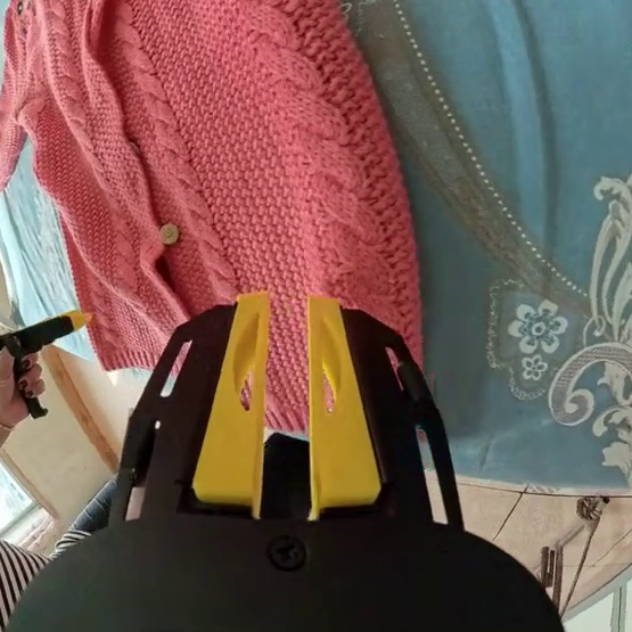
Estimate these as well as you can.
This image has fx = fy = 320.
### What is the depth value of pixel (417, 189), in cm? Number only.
15.9

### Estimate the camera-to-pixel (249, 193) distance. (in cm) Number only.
18.4

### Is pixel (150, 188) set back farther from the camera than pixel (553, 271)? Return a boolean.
true

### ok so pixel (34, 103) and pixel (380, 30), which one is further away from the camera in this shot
pixel (34, 103)

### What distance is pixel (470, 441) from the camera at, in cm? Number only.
20.7

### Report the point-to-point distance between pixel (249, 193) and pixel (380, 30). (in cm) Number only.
12.2

